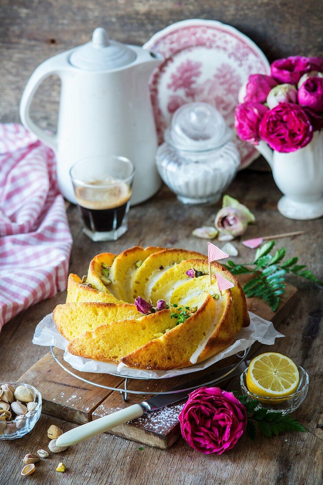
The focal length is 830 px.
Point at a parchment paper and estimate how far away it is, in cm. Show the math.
Pixel: (85, 364)
Edge pixels: (34, 343), (283, 335)
Size in pixels = sqrt((283 - 34)**2 + (343 - 335)**2) = 249 px
Real size ~ 27.1 cm
Depth = focal length * real size / size in pixels = 830 * 27.1 / 249 = 90.3 cm
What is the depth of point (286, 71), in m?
1.128
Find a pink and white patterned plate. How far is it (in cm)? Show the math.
Pixel: (203, 71)
Edge pixels: (168, 27), (258, 154)
Size in pixels = sqrt((258 - 168)**2 + (154 - 27)**2) = 156 px
Real size ~ 24.1 cm
Depth = focal length * real size / size in pixels = 830 * 24.1 / 156 = 128.2 cm
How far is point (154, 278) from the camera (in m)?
0.948
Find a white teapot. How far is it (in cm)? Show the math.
Pixel: (101, 108)
Edge pixels: (81, 46), (131, 203)
Size in pixels = sqrt((131 - 81)**2 + (203 - 46)**2) = 165 px
Real size ~ 23.9 cm
Depth = focal length * real size / size in pixels = 830 * 23.9 / 165 = 120.2 cm
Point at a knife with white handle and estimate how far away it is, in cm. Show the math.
Pixel: (143, 406)
Edge pixels: (56, 444), (246, 364)
Size in pixels = sqrt((246 - 56)**2 + (444 - 364)**2) = 206 px
Real size ~ 20.6 cm
Depth = focal length * real size / size in pixels = 830 * 20.6 / 206 = 83.0 cm
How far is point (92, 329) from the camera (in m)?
0.880
